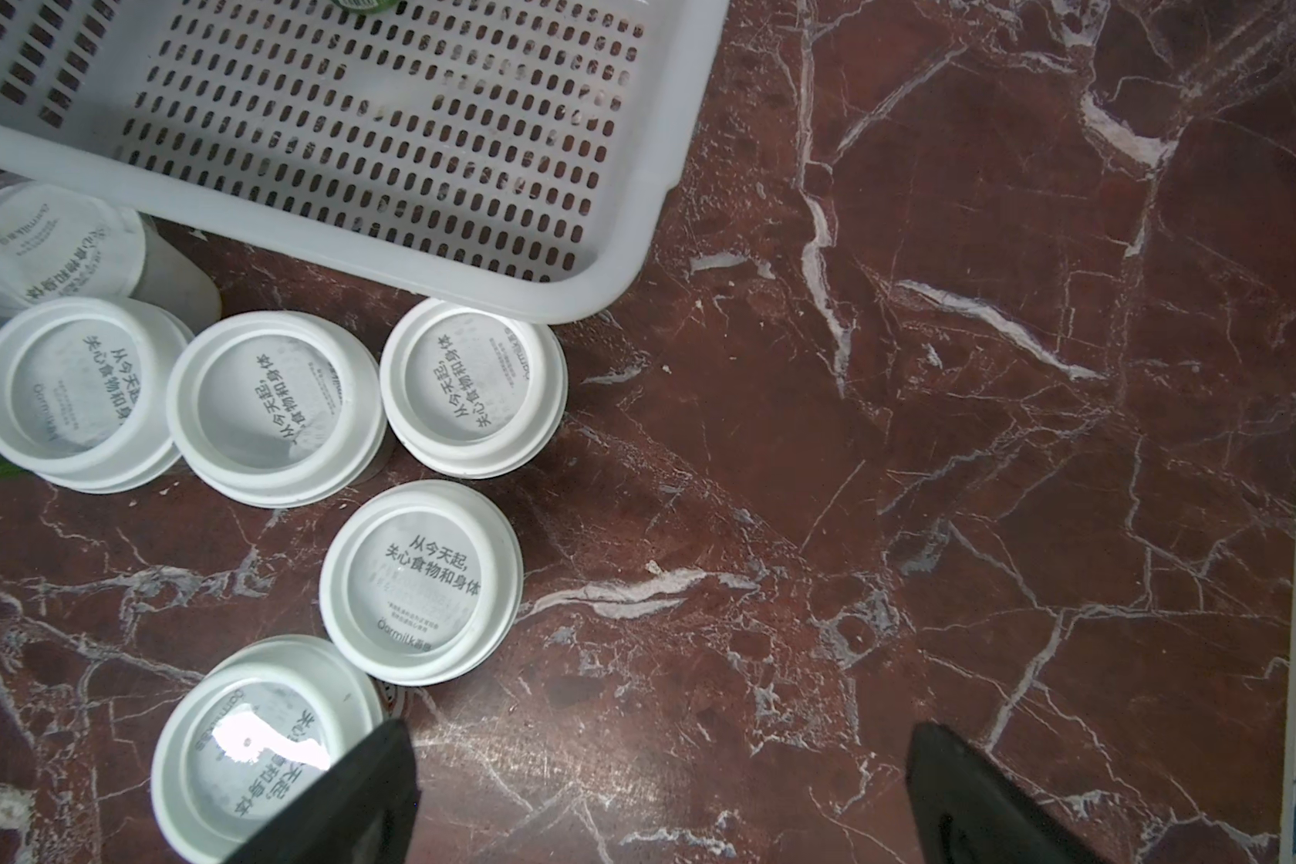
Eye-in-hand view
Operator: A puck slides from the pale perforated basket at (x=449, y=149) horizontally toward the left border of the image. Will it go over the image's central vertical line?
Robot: No
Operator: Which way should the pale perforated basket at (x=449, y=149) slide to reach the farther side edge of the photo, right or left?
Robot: Right
